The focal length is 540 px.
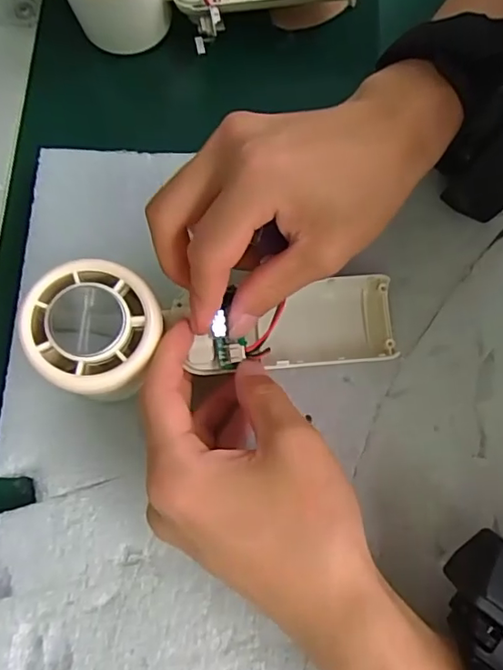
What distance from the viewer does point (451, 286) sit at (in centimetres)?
27.7

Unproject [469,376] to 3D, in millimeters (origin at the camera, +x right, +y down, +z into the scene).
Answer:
(110, 21, 259)

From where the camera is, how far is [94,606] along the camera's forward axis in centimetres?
25.7

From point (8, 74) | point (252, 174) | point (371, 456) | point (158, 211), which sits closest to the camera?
point (252, 174)

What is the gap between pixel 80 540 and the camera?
0.26 m

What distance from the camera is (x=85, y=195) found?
309 mm

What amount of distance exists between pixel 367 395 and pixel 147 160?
175 mm

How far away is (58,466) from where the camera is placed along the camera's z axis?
0.897 feet

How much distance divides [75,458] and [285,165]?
0.17 metres

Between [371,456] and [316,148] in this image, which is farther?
[371,456]

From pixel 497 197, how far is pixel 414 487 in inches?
6.06

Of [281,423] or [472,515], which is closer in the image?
[281,423]

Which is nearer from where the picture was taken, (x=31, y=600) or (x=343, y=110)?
(x=343, y=110)

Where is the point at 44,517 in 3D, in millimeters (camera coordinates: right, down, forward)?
(-95, 86, 266)

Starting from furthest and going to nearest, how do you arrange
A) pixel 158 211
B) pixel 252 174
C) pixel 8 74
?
1. pixel 8 74
2. pixel 158 211
3. pixel 252 174

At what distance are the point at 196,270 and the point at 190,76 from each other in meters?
0.19

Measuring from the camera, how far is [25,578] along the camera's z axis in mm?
262

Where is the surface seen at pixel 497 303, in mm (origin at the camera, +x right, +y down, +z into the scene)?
(129, -16, 270)

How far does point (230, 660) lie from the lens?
0.801ft

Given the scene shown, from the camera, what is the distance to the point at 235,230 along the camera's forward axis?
211mm

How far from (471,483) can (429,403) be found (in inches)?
1.68

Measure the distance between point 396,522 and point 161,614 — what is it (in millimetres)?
116

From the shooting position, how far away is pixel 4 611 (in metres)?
0.26
